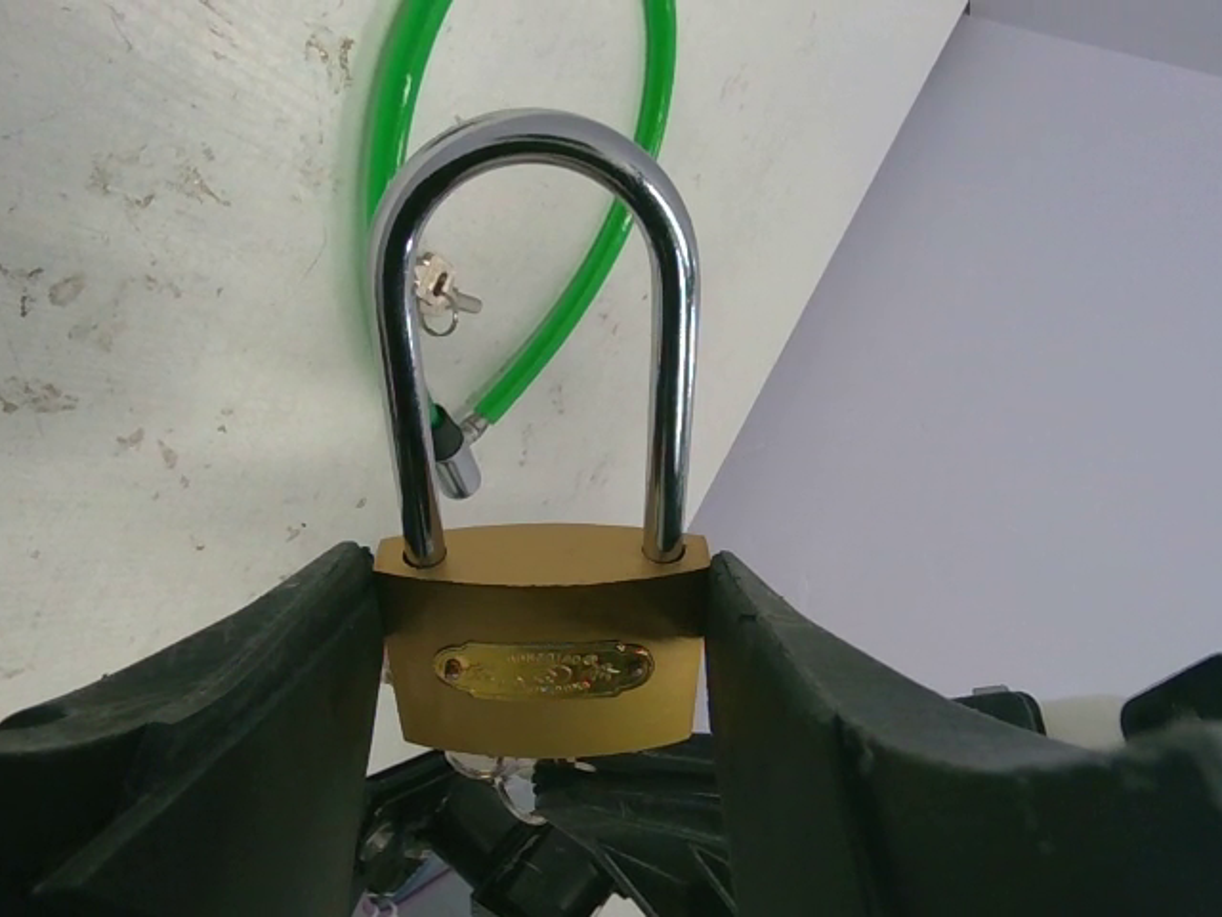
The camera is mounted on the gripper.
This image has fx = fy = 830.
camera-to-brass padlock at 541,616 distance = 5 inches
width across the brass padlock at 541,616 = 2 inches
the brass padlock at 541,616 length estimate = 4 inches
